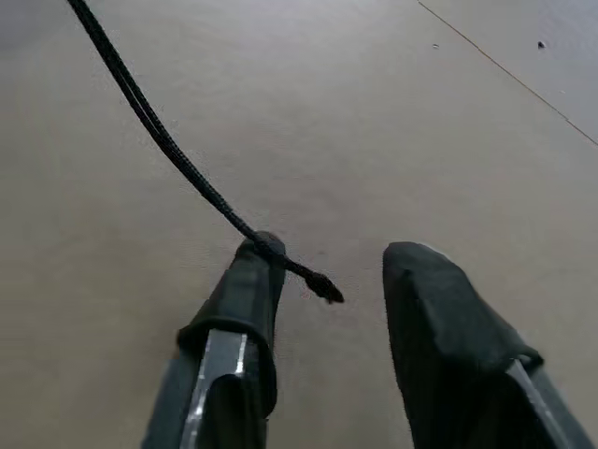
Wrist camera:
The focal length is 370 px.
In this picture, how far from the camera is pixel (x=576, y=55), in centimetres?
20.8 cm or so.
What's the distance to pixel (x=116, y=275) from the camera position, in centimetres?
Pixel (x=116, y=275) sits about 10.3 cm away.
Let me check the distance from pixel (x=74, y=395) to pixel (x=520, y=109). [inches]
The distance is about 8.2 in.
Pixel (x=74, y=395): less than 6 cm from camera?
no
